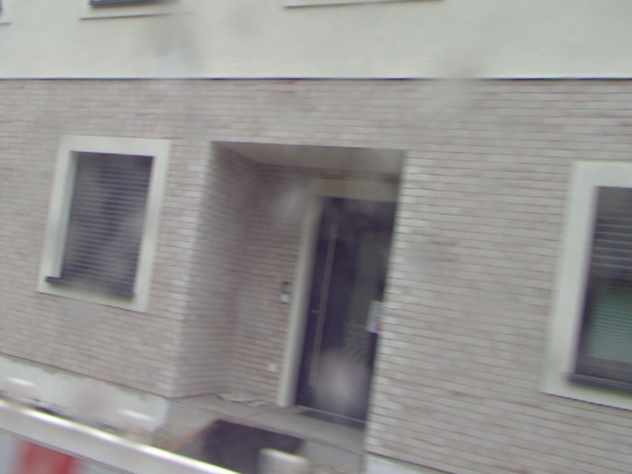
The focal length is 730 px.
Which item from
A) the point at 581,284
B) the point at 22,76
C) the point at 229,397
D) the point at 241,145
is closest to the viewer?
the point at 581,284

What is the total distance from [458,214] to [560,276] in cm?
86

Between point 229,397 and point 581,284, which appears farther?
point 229,397

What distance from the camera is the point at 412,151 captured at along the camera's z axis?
6.15m

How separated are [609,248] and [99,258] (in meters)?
4.67

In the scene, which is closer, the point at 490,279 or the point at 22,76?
the point at 490,279

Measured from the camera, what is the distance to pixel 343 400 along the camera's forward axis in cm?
739

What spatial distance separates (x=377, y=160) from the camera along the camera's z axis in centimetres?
674

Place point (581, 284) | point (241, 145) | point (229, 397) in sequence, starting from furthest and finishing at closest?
point (229, 397) → point (241, 145) → point (581, 284)

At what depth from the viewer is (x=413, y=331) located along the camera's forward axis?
19.5 ft

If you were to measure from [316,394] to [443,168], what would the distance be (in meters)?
2.72

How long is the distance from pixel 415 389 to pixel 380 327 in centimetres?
149

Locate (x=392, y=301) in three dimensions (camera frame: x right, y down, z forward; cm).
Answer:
(60, 51, 605)

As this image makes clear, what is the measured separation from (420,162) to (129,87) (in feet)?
10.2

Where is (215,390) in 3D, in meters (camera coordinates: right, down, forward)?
(-1.05, 1.53, 7.47)

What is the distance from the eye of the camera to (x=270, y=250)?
7704 mm

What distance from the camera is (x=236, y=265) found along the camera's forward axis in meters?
7.63

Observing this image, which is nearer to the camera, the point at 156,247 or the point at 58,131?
the point at 156,247

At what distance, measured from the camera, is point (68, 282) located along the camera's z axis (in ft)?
24.1

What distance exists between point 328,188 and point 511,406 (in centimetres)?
288

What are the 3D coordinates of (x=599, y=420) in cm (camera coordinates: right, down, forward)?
(195, 125, 543)

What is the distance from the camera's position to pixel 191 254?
6.83 meters

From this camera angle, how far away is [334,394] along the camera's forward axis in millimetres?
7406
